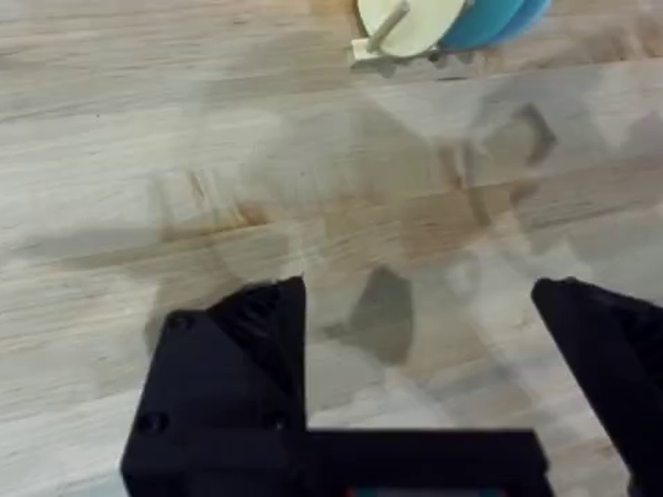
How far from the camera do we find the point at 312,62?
0.38m

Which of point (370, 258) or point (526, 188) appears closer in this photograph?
point (370, 258)

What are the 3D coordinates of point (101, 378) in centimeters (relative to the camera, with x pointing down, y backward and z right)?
(8.4, -31.5, -14.7)

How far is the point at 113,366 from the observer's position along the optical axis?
12.50 inches

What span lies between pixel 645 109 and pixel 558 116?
0.10 meters

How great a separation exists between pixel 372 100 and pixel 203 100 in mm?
129

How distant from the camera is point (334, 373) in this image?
1.206 ft

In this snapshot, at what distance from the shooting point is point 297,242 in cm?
36.5

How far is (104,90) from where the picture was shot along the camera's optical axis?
32.7 cm

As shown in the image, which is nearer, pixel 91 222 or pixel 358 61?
pixel 91 222

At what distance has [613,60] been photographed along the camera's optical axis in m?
0.48

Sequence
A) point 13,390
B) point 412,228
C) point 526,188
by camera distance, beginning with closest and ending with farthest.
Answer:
point 13,390 → point 412,228 → point 526,188

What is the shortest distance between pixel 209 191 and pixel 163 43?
10.6 cm

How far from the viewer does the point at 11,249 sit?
30.2 cm

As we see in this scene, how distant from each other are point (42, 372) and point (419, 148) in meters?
0.31

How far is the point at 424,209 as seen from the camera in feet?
1.32

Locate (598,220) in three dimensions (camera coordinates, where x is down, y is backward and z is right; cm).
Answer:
(-2.5, -45.9, 23.7)

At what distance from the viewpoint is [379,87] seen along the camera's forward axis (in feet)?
1.30

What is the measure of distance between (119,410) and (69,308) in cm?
7.3

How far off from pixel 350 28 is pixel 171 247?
215mm

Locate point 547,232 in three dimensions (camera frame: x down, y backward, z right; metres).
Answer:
(-0.013, -0.440, 0.184)

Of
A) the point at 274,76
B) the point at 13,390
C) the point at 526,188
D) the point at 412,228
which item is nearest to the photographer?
the point at 13,390

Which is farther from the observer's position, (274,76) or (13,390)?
(274,76)
